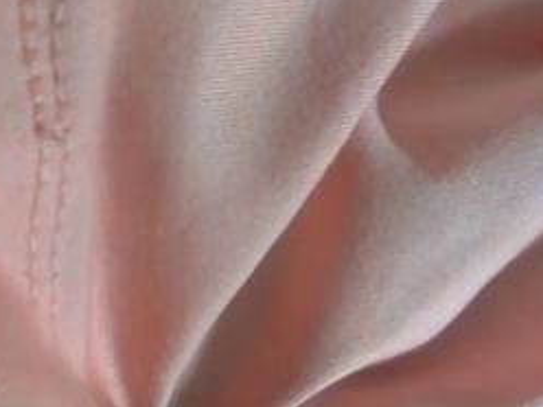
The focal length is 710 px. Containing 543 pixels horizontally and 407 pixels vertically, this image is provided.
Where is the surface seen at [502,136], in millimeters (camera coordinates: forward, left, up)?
(123, -36, 11)

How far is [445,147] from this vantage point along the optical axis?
11.8 cm

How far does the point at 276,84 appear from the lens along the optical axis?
9.9 cm

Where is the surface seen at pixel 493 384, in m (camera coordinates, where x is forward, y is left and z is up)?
(0.135, -0.038, -0.032)

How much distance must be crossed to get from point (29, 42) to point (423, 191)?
6.5cm

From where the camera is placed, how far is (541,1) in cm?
13.0

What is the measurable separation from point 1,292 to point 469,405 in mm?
87

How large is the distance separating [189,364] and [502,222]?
2.29 inches

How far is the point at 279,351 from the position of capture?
4.28 inches

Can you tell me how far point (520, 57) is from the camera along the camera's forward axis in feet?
0.425

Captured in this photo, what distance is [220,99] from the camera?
94 millimetres

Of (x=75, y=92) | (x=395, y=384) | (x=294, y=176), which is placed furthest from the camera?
(x=395, y=384)

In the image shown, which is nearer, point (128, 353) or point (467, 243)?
point (128, 353)

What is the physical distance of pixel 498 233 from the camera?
5.01 inches

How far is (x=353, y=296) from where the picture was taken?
0.112 meters

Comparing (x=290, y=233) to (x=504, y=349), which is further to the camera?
(x=504, y=349)

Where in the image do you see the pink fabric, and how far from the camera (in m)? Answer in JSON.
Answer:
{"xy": [399, 143], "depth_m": 0.115}

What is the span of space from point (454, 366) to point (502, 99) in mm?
46
